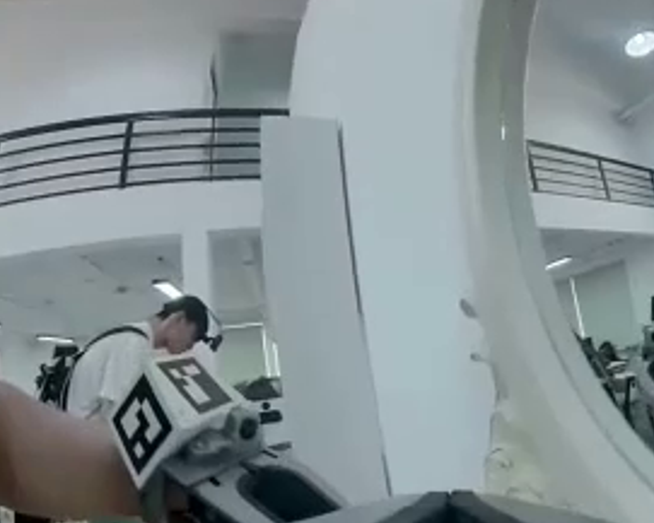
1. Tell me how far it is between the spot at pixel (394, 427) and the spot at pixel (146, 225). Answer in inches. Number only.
119.0
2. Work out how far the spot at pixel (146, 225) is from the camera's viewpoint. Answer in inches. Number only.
126.1
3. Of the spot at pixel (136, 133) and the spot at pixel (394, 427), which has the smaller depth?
spot at pixel (394, 427)
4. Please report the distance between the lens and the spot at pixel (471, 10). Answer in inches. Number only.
12.6
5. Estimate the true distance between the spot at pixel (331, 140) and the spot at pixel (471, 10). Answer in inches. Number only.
34.3
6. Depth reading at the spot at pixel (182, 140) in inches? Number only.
147.3
